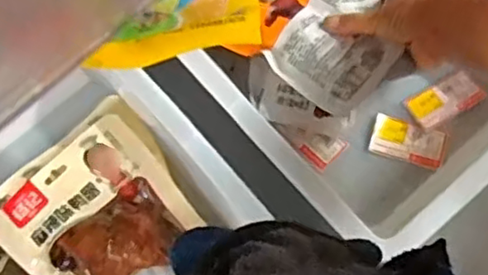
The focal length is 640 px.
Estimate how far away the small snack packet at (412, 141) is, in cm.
61.6
